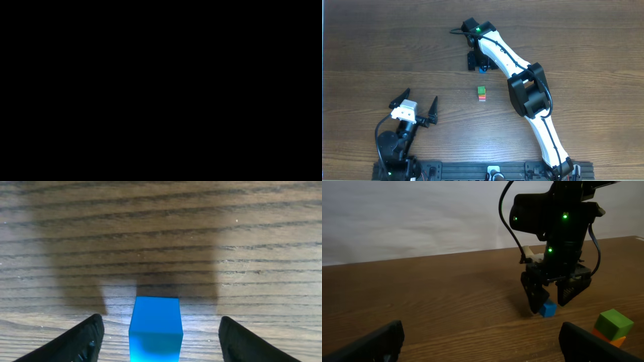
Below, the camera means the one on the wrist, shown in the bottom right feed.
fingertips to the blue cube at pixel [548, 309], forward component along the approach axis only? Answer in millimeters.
204 mm
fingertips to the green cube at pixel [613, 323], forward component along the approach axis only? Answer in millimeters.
98 mm
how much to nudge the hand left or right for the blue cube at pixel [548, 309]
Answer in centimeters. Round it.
right: 14 cm
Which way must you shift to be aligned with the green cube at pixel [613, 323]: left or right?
right
